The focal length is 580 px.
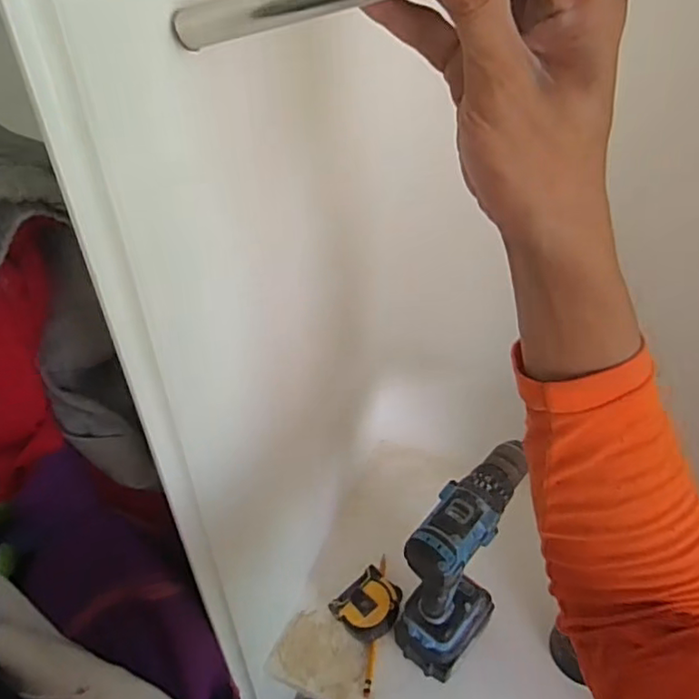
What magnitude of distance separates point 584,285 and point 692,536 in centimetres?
16.6

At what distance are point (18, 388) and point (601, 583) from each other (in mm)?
409

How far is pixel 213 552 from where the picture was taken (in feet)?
1.665

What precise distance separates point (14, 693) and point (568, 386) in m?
0.433

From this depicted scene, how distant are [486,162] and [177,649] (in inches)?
22.11

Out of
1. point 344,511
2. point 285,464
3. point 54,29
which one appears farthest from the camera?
point 344,511

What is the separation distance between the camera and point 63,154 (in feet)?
0.881

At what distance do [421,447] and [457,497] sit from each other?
37.7 cm

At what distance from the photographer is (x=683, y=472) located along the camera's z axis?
324 mm

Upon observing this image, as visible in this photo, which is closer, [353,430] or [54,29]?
[54,29]

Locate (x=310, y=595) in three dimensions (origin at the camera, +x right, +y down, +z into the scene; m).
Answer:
(-0.051, 0.325, 0.773)

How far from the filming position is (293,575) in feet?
2.409

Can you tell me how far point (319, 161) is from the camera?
19.66 inches

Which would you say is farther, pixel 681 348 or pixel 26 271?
pixel 681 348

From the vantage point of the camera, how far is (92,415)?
0.486 meters

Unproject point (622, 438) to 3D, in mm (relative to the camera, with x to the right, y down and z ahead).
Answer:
(140, 46, 302)

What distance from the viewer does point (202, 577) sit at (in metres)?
0.525

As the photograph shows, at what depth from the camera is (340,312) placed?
643mm

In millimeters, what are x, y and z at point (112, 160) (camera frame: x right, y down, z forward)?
(-115, -92, 280)

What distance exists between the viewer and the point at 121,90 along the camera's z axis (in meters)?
0.274

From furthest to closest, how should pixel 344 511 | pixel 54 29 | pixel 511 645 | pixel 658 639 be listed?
pixel 344 511, pixel 511 645, pixel 658 639, pixel 54 29

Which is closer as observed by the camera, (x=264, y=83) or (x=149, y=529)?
(x=264, y=83)

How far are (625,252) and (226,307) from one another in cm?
46.8
